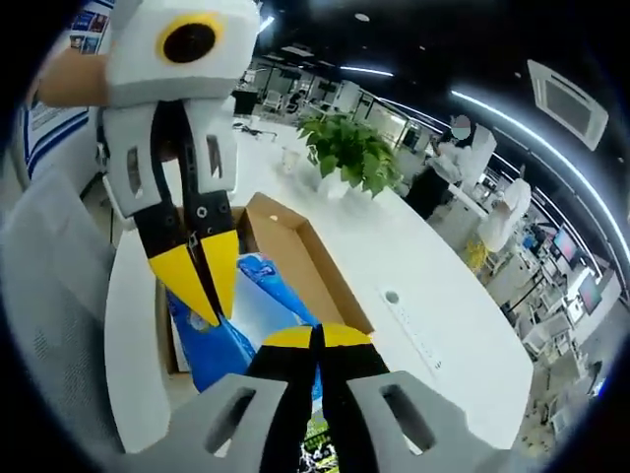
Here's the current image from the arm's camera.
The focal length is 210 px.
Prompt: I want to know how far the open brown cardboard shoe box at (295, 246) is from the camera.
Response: 440mm

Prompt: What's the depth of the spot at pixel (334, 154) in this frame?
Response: 615mm

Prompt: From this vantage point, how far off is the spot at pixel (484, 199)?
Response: 3862mm

